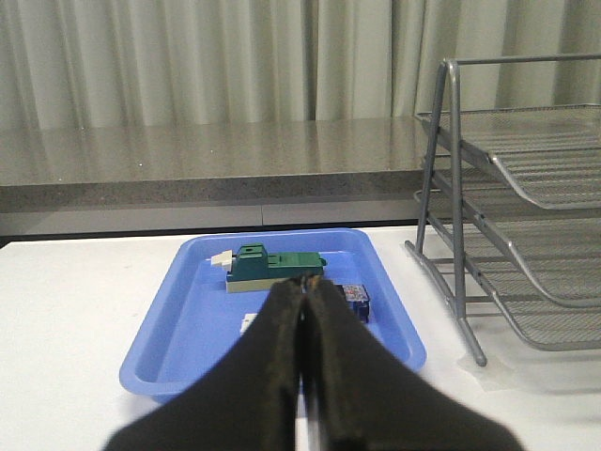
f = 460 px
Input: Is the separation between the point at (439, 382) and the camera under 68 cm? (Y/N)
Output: Y
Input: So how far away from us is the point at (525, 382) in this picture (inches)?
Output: 15.9 in
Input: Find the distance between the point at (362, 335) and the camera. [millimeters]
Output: 86 mm
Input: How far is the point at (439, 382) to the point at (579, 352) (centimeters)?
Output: 14.1 cm
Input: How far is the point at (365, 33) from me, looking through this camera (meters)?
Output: 1.203 m
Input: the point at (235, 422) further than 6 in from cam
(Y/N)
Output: N
